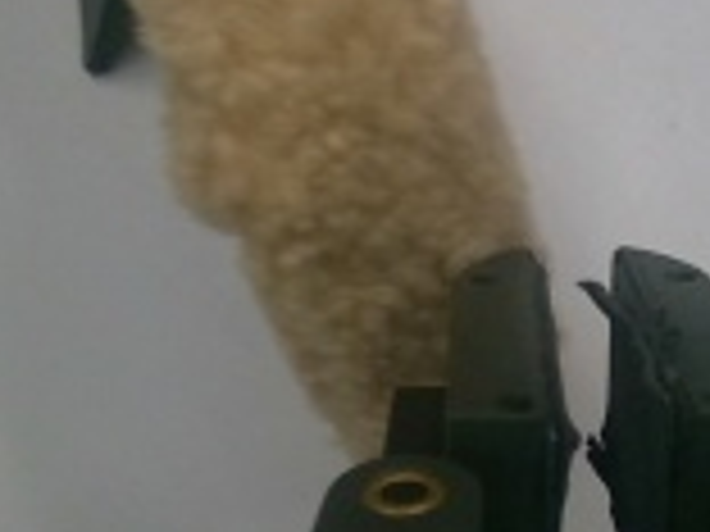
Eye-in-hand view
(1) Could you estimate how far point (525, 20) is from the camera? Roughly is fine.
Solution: Close to 25 cm.
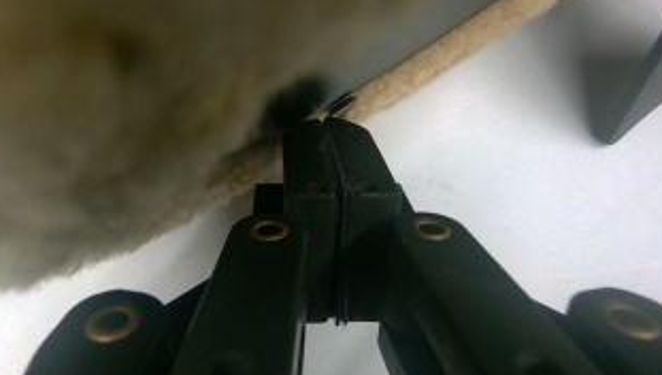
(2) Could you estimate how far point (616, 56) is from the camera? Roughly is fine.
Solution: Close to 15 cm.
